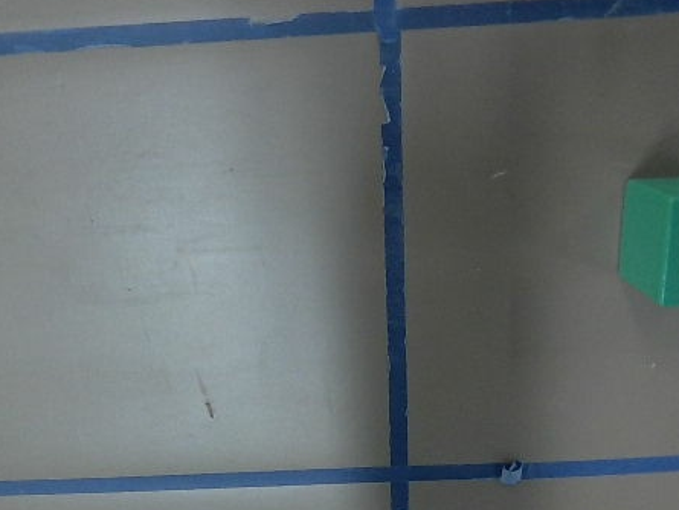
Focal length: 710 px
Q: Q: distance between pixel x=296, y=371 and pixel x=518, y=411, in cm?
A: 12.2 cm
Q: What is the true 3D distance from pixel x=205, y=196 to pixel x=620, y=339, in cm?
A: 22.7 cm
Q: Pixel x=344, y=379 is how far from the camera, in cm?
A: 37.9 cm
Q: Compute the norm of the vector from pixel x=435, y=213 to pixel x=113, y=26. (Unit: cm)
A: 17.6 cm
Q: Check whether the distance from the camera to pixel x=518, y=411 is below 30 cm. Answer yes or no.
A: no
